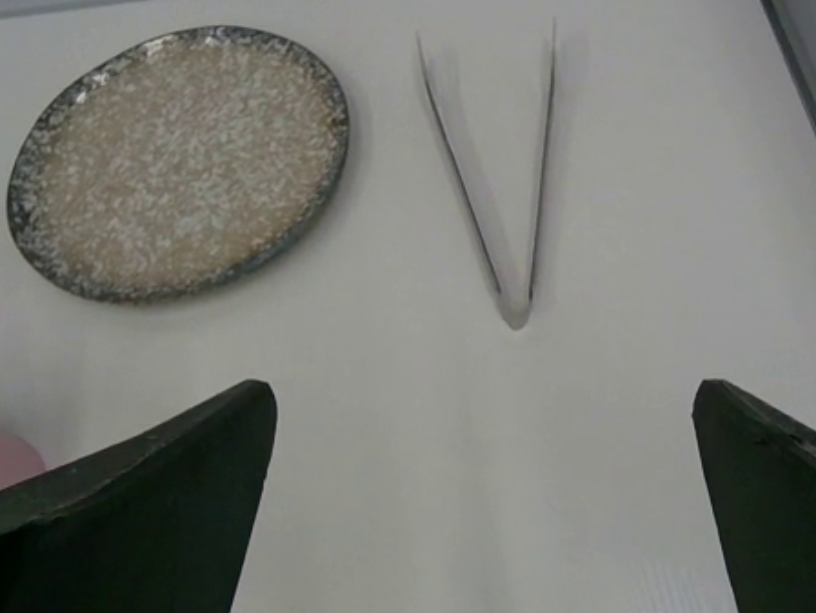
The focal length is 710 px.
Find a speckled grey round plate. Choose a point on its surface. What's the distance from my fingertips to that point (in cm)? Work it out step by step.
Where the fingertips would meet: pixel (481, 394), depth ≈ 14.9 cm
Speckled grey round plate: pixel (186, 159), depth ≈ 57.6 cm
Ahead = object depth - fingertip depth = 57.6 - 14.9 = 42.7 cm
Right of the fingertips ≈ -25.1 cm
Down from the fingertips ≈ -13.2 cm
Distance = √(ahead² + right² + down²) = √(42.7² + (-25.1)² + (-13.2)²) = 51.3 cm
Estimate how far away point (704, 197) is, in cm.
53.8
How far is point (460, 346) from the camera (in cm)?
49.1
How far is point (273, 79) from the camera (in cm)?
61.1
